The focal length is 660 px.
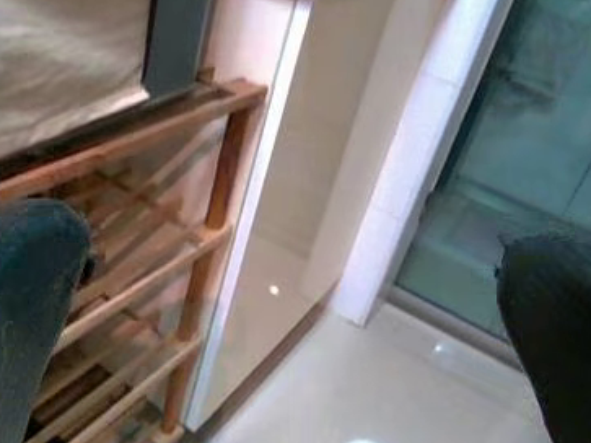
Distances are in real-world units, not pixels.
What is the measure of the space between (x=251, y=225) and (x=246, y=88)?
0.180m

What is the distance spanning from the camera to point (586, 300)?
3.24 inches

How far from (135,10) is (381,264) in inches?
33.68

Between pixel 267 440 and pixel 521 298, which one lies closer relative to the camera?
pixel 521 298

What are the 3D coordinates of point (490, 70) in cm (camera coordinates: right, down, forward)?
(38.3, -29.7, 132.1)

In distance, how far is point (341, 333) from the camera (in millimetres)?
1272

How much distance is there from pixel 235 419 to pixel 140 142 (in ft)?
2.079

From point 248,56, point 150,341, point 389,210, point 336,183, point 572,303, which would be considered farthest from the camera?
point 389,210

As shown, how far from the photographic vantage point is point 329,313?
1.302 m

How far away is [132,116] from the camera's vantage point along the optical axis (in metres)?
0.541

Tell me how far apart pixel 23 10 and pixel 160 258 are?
15.98 inches

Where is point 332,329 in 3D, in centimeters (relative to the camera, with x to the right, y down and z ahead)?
(6.8, 20.6, 127.3)

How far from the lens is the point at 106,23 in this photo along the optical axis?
446mm

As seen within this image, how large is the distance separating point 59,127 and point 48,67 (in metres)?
0.050

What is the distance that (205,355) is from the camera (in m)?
0.883

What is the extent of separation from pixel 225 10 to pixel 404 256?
0.809 meters

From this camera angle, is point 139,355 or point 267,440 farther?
point 267,440

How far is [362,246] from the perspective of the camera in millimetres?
1238

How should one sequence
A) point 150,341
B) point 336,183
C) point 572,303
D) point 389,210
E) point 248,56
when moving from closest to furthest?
point 572,303, point 248,56, point 150,341, point 336,183, point 389,210

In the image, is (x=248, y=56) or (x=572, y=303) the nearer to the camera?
(x=572, y=303)

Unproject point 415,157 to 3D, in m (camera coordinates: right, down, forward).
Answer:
(0.203, -0.109, 1.142)

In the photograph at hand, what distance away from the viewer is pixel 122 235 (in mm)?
716

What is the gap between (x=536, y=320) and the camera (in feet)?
0.309
